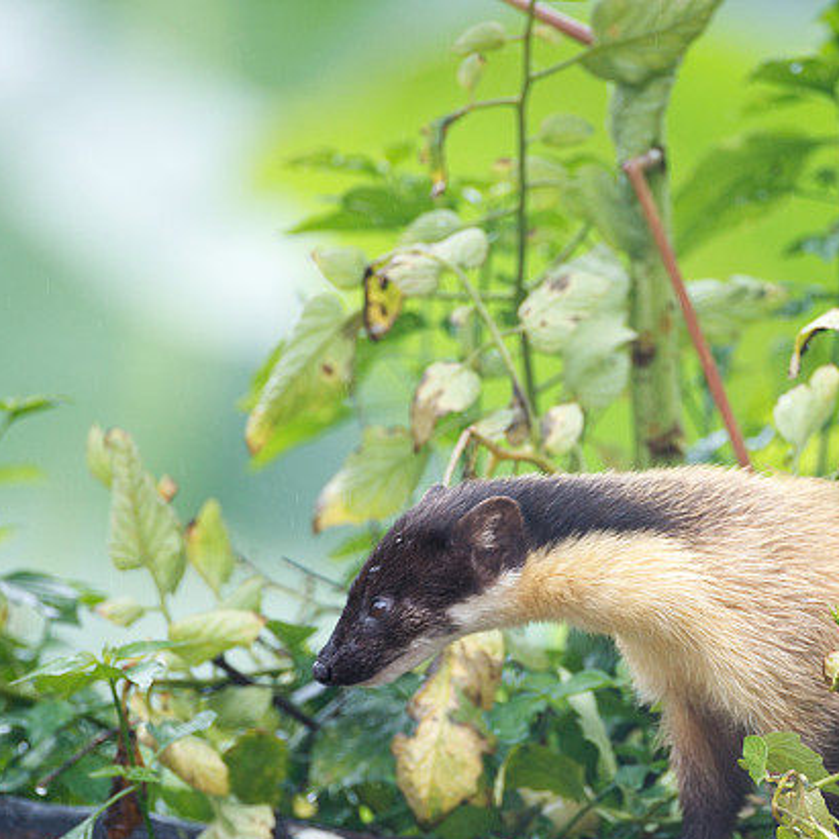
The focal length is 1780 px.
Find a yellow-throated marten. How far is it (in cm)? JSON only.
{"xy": [711, 621], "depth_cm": 111.1}
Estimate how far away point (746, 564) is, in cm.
113.3
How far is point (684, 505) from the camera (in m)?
1.164
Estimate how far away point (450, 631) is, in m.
1.197
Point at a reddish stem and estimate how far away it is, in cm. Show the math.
Position in the image: (678, 286)
Edge pixels: (511, 1), (748, 466)
Size in pixels = √((748 − 511)² + (466 − 1)²) = 522 px
Physical size ≈ 40.8 cm
Depth = focal length × physical size / size in pixels = 1780 × 40.8 / 522 = 139.1 cm
